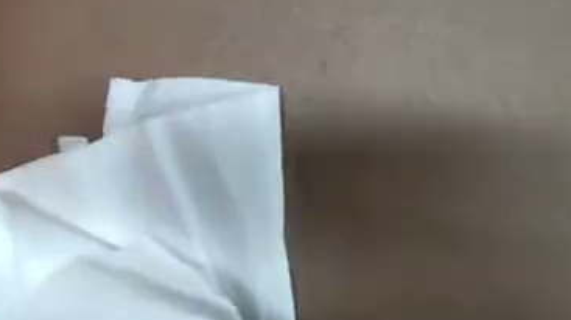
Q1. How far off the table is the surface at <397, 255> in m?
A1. 0.000 m.

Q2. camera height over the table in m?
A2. 0.158 m.

